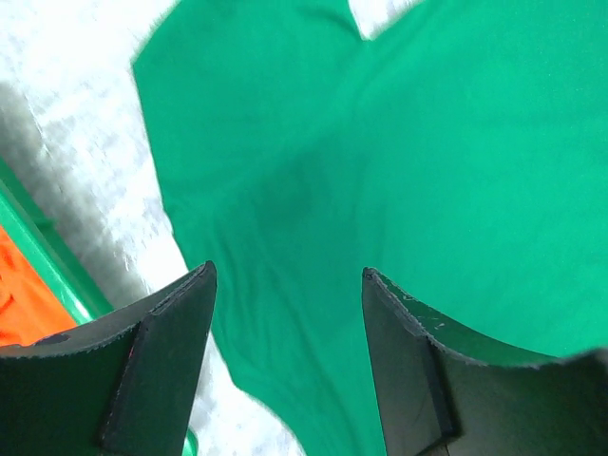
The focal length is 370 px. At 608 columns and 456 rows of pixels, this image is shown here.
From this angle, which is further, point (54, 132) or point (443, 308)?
point (443, 308)

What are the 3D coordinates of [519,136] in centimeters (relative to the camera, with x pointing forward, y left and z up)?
(31.8, -18.7, 8.1)

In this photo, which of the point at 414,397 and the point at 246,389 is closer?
the point at 414,397

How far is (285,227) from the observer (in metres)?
0.29

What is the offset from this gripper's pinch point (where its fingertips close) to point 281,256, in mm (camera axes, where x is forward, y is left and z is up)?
(145, 11, -2)

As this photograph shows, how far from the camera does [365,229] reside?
0.30 m

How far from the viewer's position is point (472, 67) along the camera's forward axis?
0.31m

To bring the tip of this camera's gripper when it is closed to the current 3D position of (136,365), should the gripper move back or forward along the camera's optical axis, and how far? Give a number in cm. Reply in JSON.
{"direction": "back", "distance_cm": 6.9}

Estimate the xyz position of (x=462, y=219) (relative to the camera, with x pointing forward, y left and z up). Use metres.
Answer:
(0.315, -0.136, 0.009)

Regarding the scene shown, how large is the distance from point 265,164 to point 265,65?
0.253 feet

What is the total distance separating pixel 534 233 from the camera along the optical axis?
1.072 ft

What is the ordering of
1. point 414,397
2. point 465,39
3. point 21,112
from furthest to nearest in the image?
point 465,39
point 21,112
point 414,397

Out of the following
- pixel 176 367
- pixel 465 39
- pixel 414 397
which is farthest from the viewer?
pixel 465 39

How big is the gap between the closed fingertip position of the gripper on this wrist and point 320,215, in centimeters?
15.2

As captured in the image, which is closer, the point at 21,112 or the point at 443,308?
the point at 21,112

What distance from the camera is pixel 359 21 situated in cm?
29.6

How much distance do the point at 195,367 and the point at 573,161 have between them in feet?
1.18

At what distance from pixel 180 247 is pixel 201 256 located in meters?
0.02

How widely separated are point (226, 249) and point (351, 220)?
0.10m

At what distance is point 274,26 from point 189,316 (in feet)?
0.82

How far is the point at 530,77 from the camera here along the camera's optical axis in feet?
1.04

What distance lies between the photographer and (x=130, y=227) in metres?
0.28

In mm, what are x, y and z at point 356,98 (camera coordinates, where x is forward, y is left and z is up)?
(297, -43, 106)

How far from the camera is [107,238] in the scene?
27.6cm

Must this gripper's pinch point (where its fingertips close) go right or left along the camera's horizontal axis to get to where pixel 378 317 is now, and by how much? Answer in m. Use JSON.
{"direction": "right", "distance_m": 0.030}

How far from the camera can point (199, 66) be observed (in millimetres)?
279

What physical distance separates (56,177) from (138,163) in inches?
2.30
